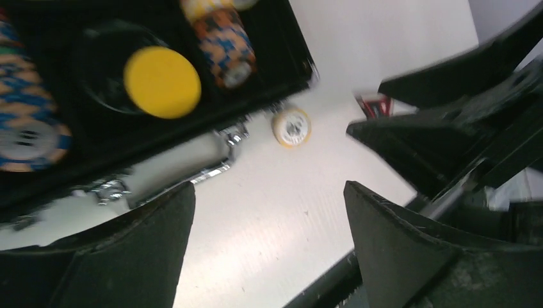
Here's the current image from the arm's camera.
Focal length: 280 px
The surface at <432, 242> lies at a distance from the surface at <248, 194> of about 198 mm.
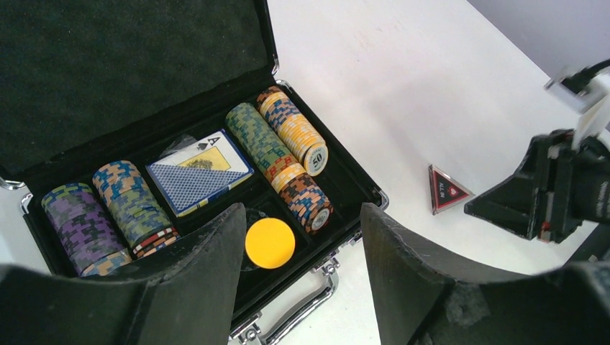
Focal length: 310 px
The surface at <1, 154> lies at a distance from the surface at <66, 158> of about 44 mm.
